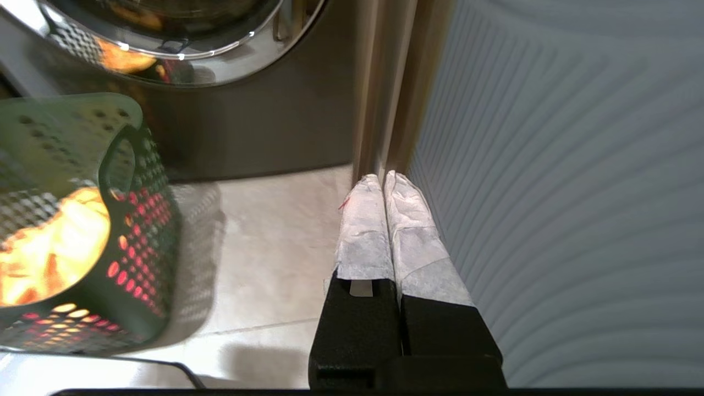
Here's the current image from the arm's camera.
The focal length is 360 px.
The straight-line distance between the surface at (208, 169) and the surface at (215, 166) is 0.8 inches.
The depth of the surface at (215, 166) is 33.6 inches.
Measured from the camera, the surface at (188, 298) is 28.6 inches away.
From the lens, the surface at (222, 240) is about 32.0 inches away.
